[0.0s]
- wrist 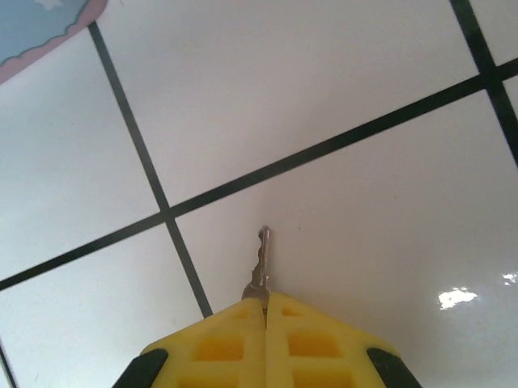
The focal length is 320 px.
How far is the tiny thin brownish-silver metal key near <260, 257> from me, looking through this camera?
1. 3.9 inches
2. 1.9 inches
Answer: 1.
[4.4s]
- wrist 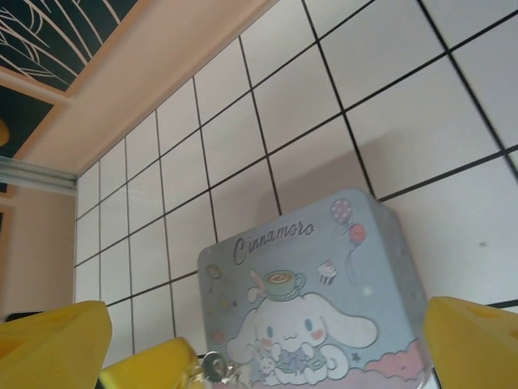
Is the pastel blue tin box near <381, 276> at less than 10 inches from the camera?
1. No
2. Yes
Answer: 2.
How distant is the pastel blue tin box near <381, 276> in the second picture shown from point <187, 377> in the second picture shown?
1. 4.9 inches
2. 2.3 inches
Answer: 1.
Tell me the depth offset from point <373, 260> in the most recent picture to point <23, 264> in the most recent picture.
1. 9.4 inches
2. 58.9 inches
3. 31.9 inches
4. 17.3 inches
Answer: 4.
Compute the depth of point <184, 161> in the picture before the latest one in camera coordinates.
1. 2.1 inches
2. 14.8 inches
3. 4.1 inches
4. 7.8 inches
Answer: 3.
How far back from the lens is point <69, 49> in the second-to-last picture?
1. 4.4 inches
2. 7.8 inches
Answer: 1.
